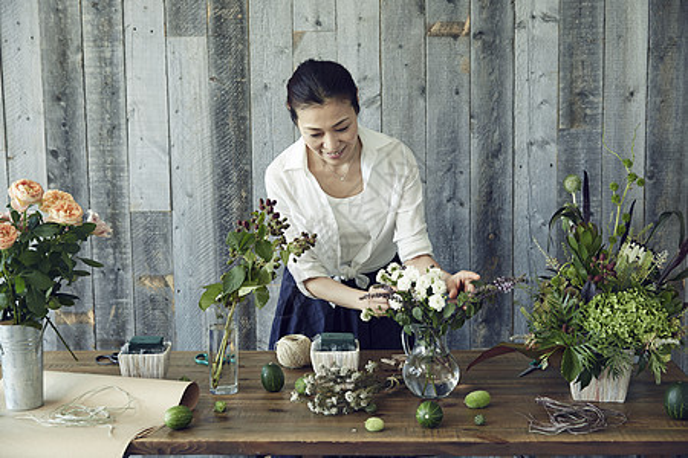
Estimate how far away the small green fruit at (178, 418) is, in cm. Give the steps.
Edges: (164, 418), (193, 418)
Actual size ≈ 6.0 cm
Apparent size = 193 - 164 = 29 px
Focal length ≈ 730 px
Depth = focal length · actual size / apparent size = 730 · 6.0 / 29 = 151.0 cm
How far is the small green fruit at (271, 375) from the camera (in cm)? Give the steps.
Edges: (272, 362), (272, 393)
Actual size ≈ 7.3 cm
Apparent size = 393 - 362 = 31 px
Depth = focal length · actual size / apparent size = 730 · 7.3 / 31 = 171.9 cm
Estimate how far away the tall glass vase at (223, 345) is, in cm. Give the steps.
Edges: (222, 308), (224, 394)
Actual size ≈ 20.6 cm
Apparent size = √((224 - 222)² + (394 - 308)²) = 86 px
Depth = focal length · actual size / apparent size = 730 · 20.6 / 86 = 174.9 cm
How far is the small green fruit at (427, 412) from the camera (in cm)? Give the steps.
Edges: (415, 414), (443, 414)
Actual size ≈ 5.9 cm
Apparent size = 443 - 415 = 28 px
Depth = focal length · actual size / apparent size = 730 · 5.9 / 28 = 153.8 cm
